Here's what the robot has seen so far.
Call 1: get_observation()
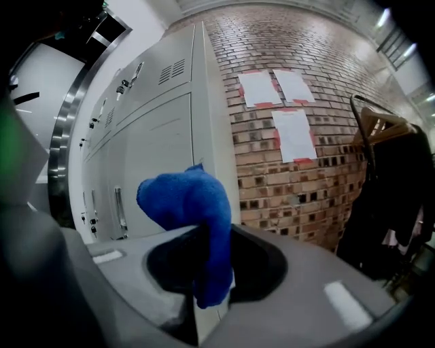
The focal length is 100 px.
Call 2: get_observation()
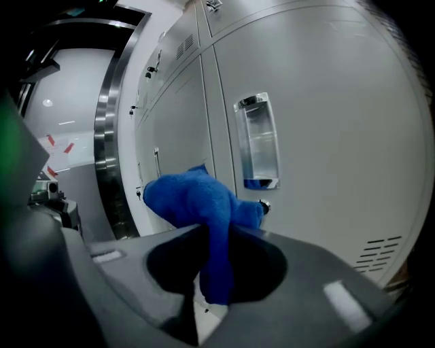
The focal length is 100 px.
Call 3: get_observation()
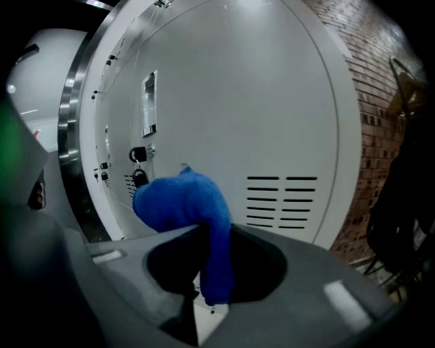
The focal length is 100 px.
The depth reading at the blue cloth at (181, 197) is 9.9cm.
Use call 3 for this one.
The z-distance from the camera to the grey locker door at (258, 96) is 7.4cm.
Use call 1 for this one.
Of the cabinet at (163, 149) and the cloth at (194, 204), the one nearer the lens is the cloth.
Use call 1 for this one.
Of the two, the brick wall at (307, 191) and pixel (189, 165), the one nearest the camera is pixel (189, 165).
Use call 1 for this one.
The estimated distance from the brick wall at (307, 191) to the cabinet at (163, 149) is 64.9cm.
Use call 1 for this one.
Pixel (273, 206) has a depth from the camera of 49.0cm.
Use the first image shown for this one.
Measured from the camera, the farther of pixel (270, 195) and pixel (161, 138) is pixel (270, 195).
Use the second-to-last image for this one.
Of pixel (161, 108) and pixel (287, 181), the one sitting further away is pixel (161, 108).
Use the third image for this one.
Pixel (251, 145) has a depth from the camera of 8.8cm.
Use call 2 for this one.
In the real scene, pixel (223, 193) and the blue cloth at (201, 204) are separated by 2.4cm, point to point.
